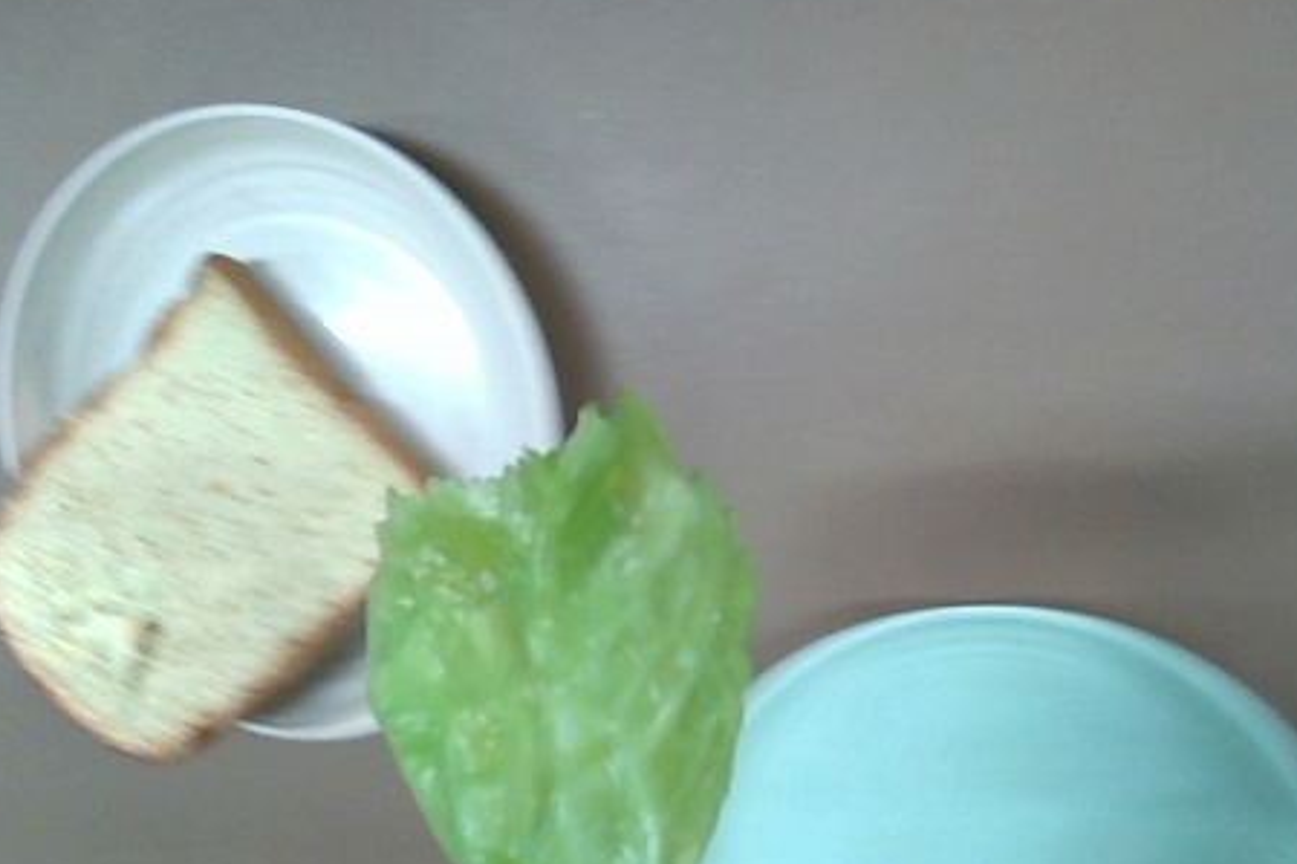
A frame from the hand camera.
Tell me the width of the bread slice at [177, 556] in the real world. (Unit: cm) My estimate is 14.3 cm.
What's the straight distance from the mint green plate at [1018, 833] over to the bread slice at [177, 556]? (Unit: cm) Estimated: 27.7 cm.
